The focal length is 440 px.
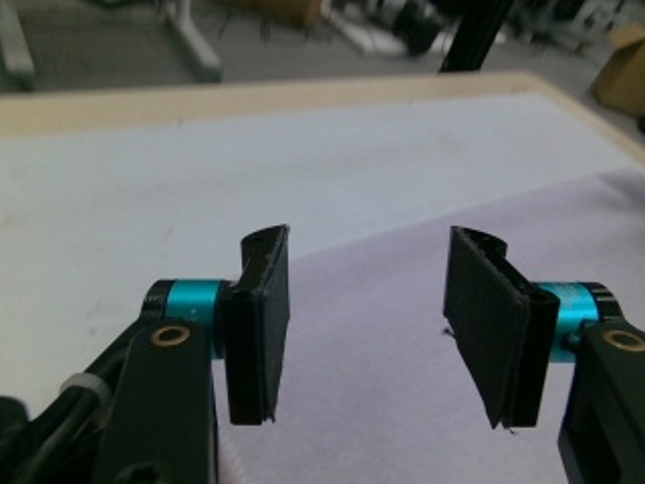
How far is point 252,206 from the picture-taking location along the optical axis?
0.802 ft

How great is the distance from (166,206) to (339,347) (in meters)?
0.12

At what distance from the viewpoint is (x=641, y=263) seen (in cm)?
29.9

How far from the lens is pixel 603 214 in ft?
1.08

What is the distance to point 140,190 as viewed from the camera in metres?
0.23

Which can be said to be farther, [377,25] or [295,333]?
[377,25]

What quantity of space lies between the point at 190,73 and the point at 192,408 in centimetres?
170.6

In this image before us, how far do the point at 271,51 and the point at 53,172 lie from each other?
1.79 m

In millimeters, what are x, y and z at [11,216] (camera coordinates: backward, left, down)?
(-203, 144, -12)

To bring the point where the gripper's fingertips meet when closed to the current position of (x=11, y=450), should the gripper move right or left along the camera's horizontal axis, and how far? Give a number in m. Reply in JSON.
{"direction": "left", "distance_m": 0.048}

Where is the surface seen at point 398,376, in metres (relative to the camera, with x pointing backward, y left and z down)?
(-0.192, -0.033, 0.059)

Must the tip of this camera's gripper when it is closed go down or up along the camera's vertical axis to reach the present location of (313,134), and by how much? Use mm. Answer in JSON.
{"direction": "up", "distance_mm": 84}

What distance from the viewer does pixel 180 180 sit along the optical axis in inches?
9.70

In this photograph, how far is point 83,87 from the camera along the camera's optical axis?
136.2 centimetres

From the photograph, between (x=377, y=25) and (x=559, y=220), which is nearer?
(x=559, y=220)

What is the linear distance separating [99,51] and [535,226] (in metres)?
1.68

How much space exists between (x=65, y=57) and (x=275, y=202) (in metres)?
1.58

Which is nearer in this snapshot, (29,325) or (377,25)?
(29,325)

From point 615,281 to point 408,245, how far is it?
0.467ft

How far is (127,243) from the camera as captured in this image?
20.8 centimetres

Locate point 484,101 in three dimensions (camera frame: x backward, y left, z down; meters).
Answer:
(-0.425, -0.159, -0.137)

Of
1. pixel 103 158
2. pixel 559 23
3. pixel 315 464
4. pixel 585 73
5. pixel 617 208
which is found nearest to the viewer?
pixel 315 464

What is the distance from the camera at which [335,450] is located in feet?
0.54

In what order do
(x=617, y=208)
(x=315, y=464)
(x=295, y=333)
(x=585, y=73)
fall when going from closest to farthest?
(x=315, y=464), (x=295, y=333), (x=617, y=208), (x=585, y=73)

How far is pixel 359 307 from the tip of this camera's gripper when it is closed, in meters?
0.10

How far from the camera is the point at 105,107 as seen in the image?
0.960 ft

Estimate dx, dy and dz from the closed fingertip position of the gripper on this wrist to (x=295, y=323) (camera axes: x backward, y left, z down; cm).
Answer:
(-8.5, 2.3, 2.9)
